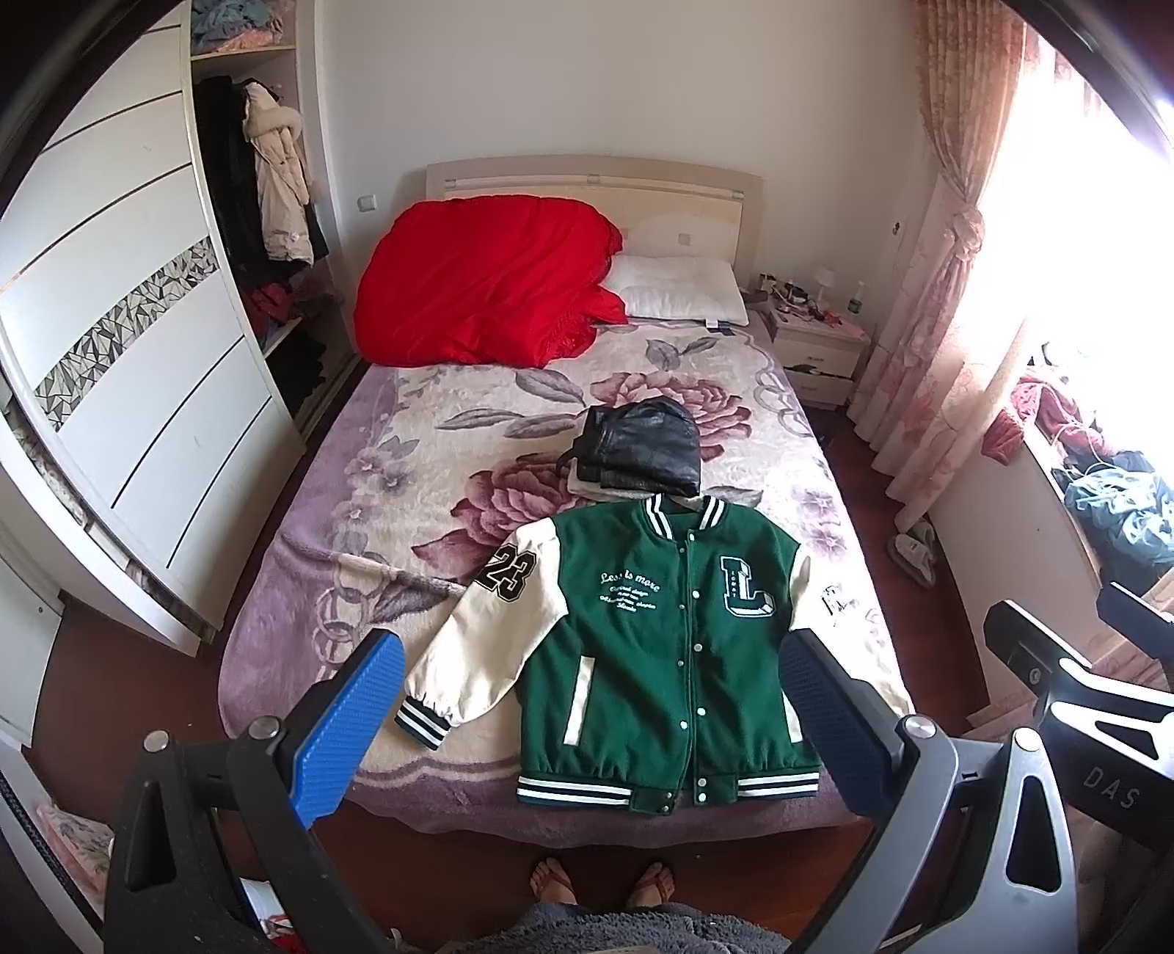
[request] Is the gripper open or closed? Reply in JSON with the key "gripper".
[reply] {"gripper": "open"}
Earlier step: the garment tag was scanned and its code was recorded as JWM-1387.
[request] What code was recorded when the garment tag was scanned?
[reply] The recorded code was JWM-1387.
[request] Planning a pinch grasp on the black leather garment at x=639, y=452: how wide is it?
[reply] 8.9 inches
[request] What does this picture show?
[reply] It shows a bedroom where a green and cream varsity jacket is laid out on a bed with a floral blanket, near a folded black garment and a red quilt, with gripper jaws in the foreground.
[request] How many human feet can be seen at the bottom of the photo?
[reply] Two feet can be seen.
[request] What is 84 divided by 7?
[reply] 84 divided by 7 is 12.
